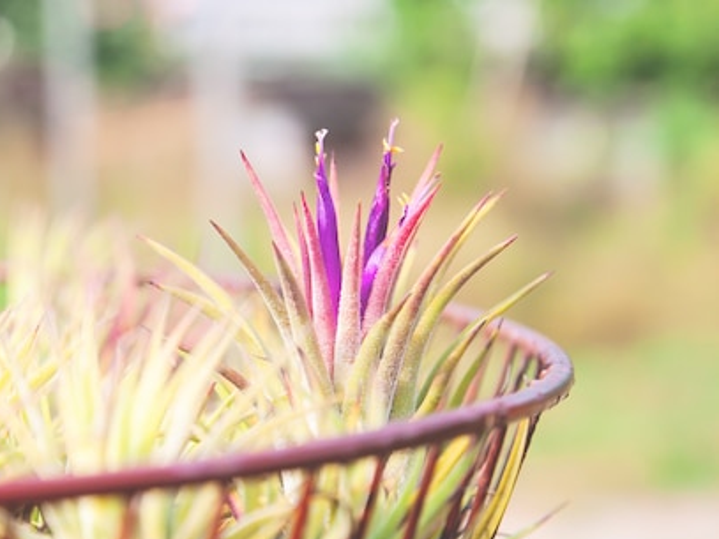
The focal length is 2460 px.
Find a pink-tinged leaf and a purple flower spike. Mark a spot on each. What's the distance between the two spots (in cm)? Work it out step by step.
Pink-tinged leaf: at (414, 318), depth: about 61.7 cm
Purple flower spike: at (377, 220), depth: about 63.6 cm
Gap across the image: about 2.7 cm
Depth gap = 63.6 - 61.7 = 1.9 cm
Total distance = sqrt(gap across the image^2 + depth gap^2) = sqrt(2.7^2 + 1.9^2) = 3.3 cm
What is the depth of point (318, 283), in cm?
63.0
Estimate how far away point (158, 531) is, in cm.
54.8
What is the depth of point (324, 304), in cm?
63.1
